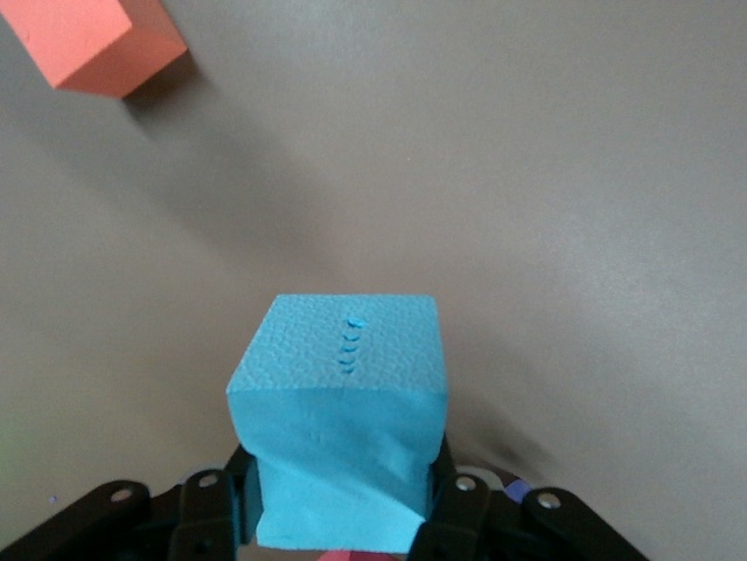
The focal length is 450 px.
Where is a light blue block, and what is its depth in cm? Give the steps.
Location: (339, 385)
Edge pixels: (234, 423), (444, 423)
Size in the image = 444 - 234 = 210 px
Actual size ~ 5.6 cm
Depth = focal length * actual size / size in the image = 450 * 5.6 / 210 = 12.0 cm
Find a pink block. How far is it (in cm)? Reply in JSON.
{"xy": [99, 47], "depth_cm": 23.7}
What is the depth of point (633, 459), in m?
0.34
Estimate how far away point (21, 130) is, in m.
0.31
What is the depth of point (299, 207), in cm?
31.2
